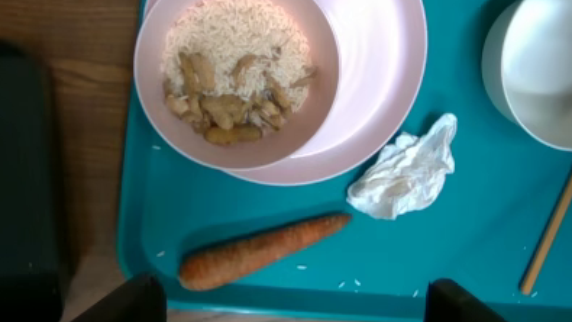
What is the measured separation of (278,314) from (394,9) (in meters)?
0.23

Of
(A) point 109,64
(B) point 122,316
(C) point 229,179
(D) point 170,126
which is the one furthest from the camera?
(C) point 229,179

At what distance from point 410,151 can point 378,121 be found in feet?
0.10

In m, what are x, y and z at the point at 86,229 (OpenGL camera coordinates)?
(-0.138, -0.047, -0.332)

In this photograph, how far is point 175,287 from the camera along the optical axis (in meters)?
0.34

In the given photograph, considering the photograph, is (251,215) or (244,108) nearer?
(244,108)

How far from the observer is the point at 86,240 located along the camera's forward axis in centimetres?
33.4

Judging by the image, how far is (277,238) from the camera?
33.5cm

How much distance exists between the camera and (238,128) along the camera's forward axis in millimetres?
303

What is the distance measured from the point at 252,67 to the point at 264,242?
123mm

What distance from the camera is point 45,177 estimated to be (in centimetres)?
31.7

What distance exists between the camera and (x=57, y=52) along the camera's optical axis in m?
0.30

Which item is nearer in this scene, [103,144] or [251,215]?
[103,144]

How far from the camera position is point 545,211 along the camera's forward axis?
0.37 meters

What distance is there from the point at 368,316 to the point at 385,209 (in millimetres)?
87

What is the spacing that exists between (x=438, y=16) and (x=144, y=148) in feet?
0.74

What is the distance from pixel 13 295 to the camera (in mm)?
331

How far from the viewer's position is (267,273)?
0.35 meters

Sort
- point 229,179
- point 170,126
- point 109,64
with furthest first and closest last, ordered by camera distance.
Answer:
1. point 229,179
2. point 109,64
3. point 170,126

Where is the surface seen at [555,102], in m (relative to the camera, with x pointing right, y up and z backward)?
(0.200, 0.044, -0.341)

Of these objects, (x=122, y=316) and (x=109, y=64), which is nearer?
(x=122, y=316)

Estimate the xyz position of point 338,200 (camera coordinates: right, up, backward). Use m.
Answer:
(0.039, -0.029, -0.349)

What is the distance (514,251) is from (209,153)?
258mm
